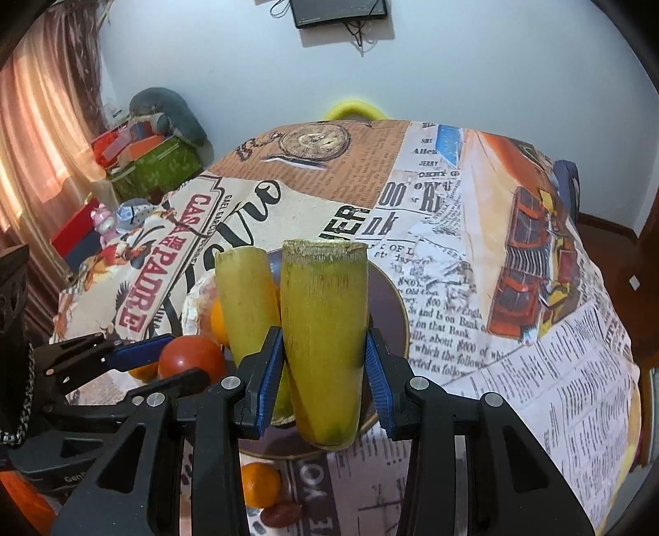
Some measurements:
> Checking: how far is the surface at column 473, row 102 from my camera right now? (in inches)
Approx. 31.4 inches.
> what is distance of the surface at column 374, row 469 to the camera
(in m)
Approx. 0.125 meters.
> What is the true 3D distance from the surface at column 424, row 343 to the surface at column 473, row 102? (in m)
Approx. 1.194 meters.
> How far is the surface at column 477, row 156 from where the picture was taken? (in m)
Approx. 0.317 meters.
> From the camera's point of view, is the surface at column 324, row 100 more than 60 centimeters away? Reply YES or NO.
YES.
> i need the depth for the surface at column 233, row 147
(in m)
Approx. 1.313 meters.
